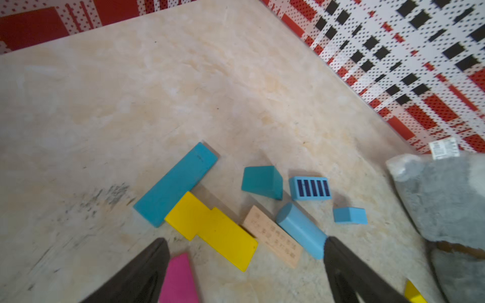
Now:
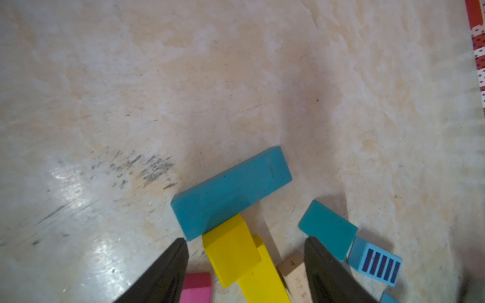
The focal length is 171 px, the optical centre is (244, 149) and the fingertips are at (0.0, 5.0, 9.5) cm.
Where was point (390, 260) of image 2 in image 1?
[317, 181]
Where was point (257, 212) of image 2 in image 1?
[206, 192]
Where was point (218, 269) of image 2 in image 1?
[181, 229]
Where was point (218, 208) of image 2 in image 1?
[170, 195]
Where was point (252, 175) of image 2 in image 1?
[187, 165]
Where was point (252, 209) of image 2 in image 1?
[200, 191]
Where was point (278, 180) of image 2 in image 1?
[207, 162]
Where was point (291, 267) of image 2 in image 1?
[245, 216]
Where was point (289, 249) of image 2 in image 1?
[242, 208]
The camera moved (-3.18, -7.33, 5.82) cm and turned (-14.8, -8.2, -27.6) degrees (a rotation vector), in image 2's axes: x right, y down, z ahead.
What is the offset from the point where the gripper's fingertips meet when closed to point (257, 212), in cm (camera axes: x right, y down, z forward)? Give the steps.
Match in image 1: (206, 192)
Lens distortion: small
With the camera's turn undone = (206, 192) rotated by (14.8, 8.2, 27.6) degrees = (226, 132)
Parallax in y = 132 - 212 = -80 px
Pixels from centre = 132 - 149 = -17 px
Depth = (focal length · move down - pixels from centre · move ahead) / parallax = (171 · (-7.33) - (-17) · 5.82) / (-80) = (-1253.43 - (-98.94)) / (-80) = -1154.49 / (-80) = 14.4 cm
Right of the camera ≈ 1.1 cm
Down from the camera ≈ 5.0 cm
From the fingertips = (right, down, depth) - fingertips = (1.1, 5.0, 14.4) - (0.0, 5.0, 9.5) = (1.1, 0.0, 4.9) cm
Would the fingertips close on that exact spot? no
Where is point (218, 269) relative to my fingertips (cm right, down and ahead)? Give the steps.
Match in image 1: (181, 229)
Lens distortion: small
With the camera's turn undone = (181, 229) rotated by (14.8, 8.2, 27.6) degrees = (193, 151)
Parallax in y = 151 - 269 = -118 px
Pixels from centre = 151 - 149 = 2 px
Depth = (focal length · move down - pixels from centre · move ahead) / parallax = (171 · (-7.33) - 2 · 5.82) / (-118) = (-1253.43 - 11.64) / (-118) = -1265.07 / (-118) = 10.7 cm
Right of the camera ≈ -1.7 cm
Down from the camera ≈ 7.0 cm
From the fingertips = (right, down, depth) - fingertips = (-1.7, 7.0, 10.7) - (0.0, 5.0, 9.5) = (-1.7, 2.0, 1.2) cm
Would the fingertips close on that exact spot? no
